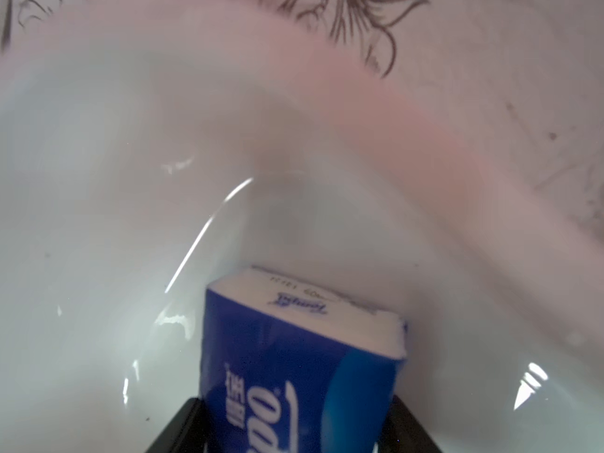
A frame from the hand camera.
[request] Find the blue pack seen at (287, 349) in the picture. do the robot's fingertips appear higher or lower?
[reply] Lower.
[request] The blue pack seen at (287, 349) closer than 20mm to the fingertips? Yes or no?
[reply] No.
